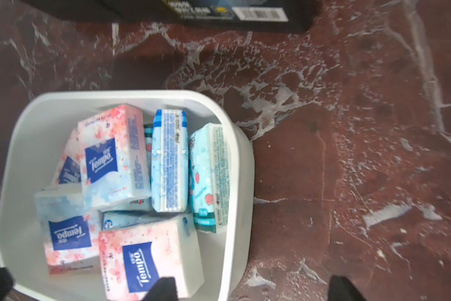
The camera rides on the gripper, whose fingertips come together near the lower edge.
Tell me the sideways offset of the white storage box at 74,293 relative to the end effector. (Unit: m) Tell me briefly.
Looks like 0.148 metres left.
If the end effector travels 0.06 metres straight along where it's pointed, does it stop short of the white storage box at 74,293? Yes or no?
yes
